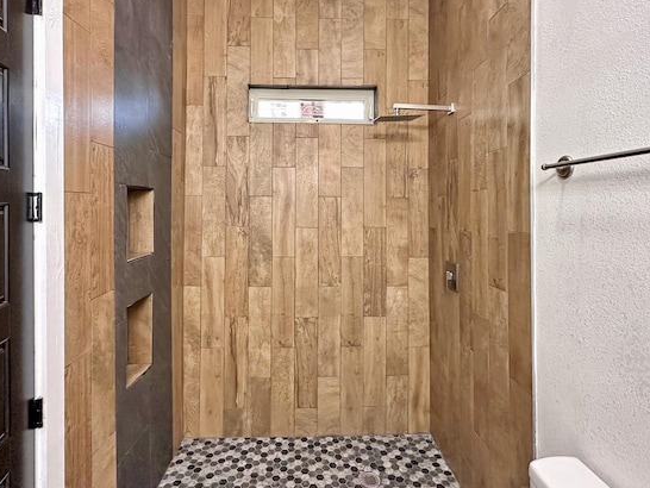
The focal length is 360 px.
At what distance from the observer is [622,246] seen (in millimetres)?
861

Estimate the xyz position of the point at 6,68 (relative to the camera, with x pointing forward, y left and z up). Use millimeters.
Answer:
(947, 831, 459)

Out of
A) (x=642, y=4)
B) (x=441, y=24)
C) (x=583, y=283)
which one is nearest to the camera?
(x=642, y=4)

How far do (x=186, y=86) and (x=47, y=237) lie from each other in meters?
1.43

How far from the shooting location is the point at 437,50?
2.06 metres

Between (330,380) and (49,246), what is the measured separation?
1649 millimetres

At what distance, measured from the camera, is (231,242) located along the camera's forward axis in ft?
7.17

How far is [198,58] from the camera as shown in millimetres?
2145

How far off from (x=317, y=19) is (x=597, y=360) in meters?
2.19

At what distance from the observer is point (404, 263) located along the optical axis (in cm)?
223

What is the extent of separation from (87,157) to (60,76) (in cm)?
25

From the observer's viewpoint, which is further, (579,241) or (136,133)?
(136,133)

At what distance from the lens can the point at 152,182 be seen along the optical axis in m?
1.73

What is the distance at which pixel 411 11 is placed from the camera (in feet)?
7.14

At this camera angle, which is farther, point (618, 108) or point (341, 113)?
point (341, 113)

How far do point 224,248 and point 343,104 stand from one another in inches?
45.0

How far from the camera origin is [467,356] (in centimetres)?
172

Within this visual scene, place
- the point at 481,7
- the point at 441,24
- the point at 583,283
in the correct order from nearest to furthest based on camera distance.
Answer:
the point at 583,283 → the point at 481,7 → the point at 441,24

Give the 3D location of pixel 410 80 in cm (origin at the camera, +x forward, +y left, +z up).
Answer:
(221, -52, 100)

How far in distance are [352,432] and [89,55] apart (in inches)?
88.7

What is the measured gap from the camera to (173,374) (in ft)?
6.64

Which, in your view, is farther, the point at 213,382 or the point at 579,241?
the point at 213,382

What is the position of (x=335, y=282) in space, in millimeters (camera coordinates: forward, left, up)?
(2219, -63, -237)
